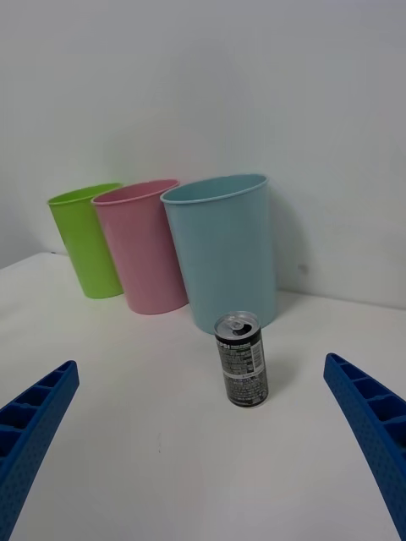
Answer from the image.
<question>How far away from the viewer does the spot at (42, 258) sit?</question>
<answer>109.5 cm</answer>
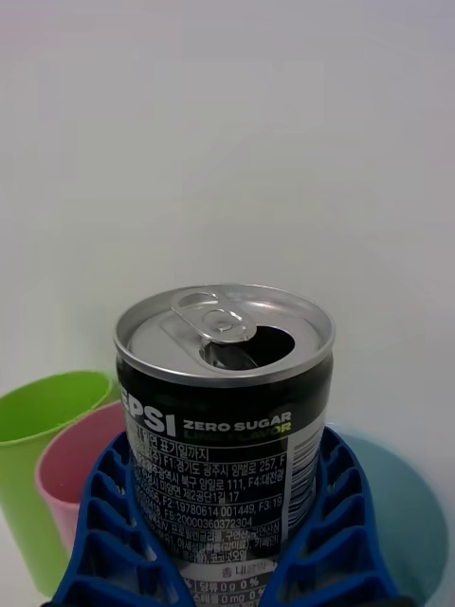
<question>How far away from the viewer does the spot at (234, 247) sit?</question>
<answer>35.9 cm</answer>
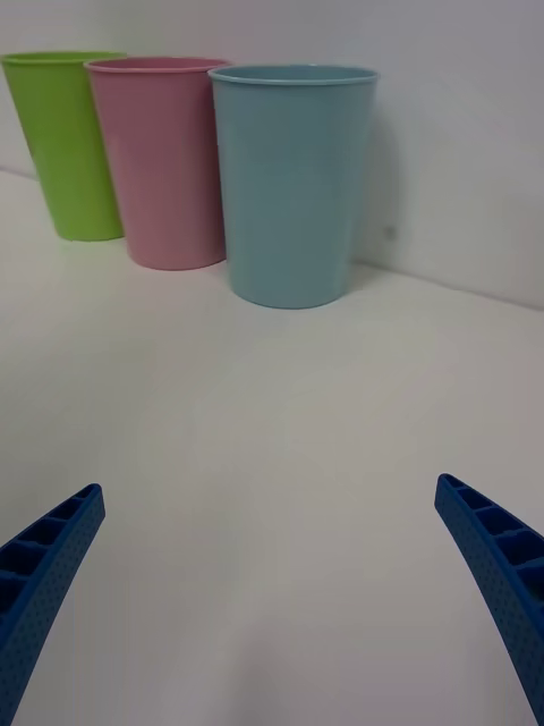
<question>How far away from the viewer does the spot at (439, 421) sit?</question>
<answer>36.0 cm</answer>
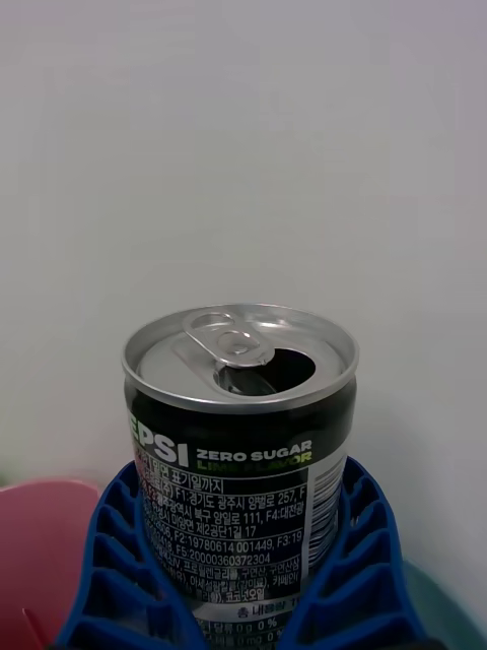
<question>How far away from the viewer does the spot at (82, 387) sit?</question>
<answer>27.6 cm</answer>
